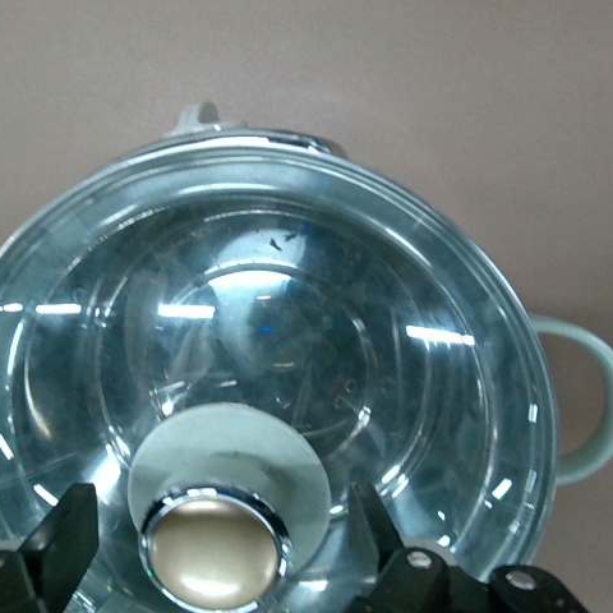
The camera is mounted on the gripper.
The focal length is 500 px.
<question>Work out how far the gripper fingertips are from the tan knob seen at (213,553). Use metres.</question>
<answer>0.023</answer>
